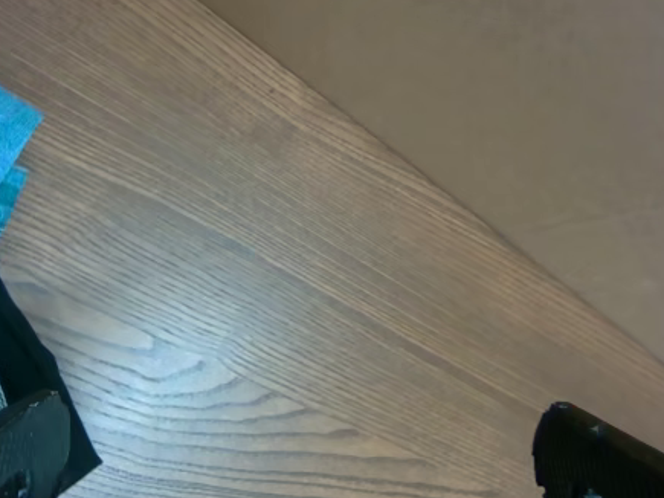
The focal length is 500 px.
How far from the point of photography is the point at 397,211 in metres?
0.480

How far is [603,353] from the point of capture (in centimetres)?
64.4

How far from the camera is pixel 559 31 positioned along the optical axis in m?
0.331

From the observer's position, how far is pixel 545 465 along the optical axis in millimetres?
95

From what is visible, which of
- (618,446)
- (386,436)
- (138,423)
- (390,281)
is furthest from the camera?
(390,281)

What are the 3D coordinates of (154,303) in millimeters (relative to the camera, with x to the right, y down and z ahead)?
(-121, 37, 334)

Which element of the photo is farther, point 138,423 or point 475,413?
point 475,413

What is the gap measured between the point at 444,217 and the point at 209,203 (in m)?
0.255

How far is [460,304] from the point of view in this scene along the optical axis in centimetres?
50.8

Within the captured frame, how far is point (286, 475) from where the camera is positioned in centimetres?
36.7

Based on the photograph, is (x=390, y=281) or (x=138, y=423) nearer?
(x=138, y=423)

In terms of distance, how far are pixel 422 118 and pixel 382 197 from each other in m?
0.081

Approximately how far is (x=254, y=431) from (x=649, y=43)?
371mm

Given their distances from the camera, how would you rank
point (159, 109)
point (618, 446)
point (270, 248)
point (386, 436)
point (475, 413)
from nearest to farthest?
1. point (618, 446)
2. point (159, 109)
3. point (270, 248)
4. point (386, 436)
5. point (475, 413)

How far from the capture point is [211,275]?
361 millimetres

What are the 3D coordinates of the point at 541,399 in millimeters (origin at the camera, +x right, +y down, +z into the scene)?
(229, 165, 556)

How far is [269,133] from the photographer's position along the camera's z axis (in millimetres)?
412

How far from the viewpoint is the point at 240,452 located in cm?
35.1

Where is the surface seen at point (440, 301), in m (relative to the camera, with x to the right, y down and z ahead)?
(0.106, 0.051, 0.493)

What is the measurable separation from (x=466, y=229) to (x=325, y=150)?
0.609ft

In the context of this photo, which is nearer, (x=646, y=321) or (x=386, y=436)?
(x=386, y=436)

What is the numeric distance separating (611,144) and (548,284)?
0.236 metres

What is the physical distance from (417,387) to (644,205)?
0.261 m
